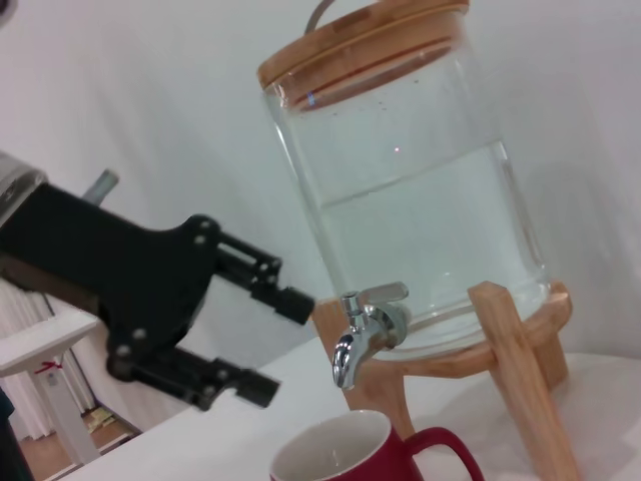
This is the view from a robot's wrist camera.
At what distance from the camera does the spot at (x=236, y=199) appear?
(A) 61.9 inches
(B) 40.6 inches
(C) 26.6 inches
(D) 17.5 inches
B
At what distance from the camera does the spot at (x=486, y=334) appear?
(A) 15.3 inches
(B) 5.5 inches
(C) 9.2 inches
A
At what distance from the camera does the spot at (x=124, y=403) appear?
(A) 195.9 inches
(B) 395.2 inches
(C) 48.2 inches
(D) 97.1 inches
D
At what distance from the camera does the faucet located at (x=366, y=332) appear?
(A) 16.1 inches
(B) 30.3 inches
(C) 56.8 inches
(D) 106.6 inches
A
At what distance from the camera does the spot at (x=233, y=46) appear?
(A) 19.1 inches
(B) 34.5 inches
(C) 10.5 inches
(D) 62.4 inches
B
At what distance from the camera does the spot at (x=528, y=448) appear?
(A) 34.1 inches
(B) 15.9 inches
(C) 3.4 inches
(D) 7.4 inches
B
